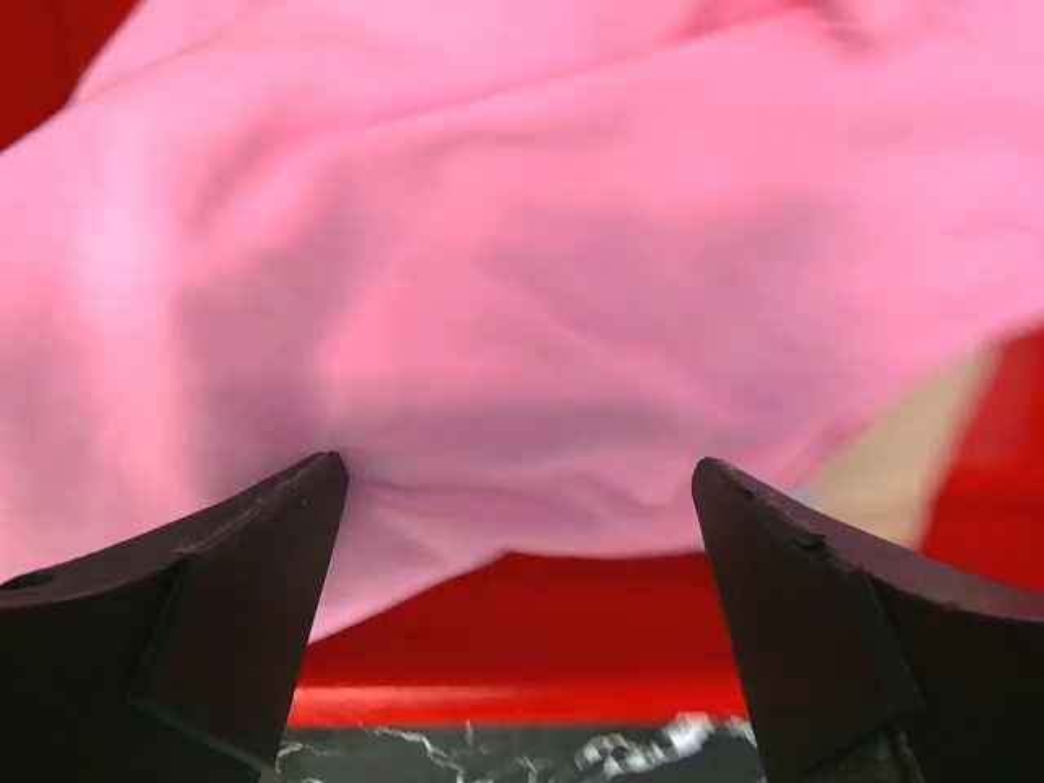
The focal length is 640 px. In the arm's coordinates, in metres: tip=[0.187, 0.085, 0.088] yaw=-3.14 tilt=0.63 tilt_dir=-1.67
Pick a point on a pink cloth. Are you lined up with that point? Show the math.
Pink cloth: at (519, 253)
Spot straight below the gripper: (513, 463)
Offset right in the picture ~ 0.001 m
Offset up in the picture ~ 0.051 m
Picture right, in the arm's axes = (cos(yaw), sin(yaw)) = (cos(-3.14), sin(-3.14)) = (-1.000, -0.002)
Picture up, in the arm's axes = (-sin(yaw), cos(yaw)) = (0.002, -1.000)
Move = offset right * picture right + offset up * picture up = 0.001 * (-1.000, -0.002) + 0.051 * (0.002, -1.000) = (-0.001, -0.051) m
Target = tip + move = (0.187, 0.085) + (-0.001, -0.051) = (0.186, 0.034) m
Distance to move = sqrt((-0.001)**2 + (-0.051)**2) = 0.051 m
Lined up (within 0.02 m)? 0.051 >= 0.02, so no
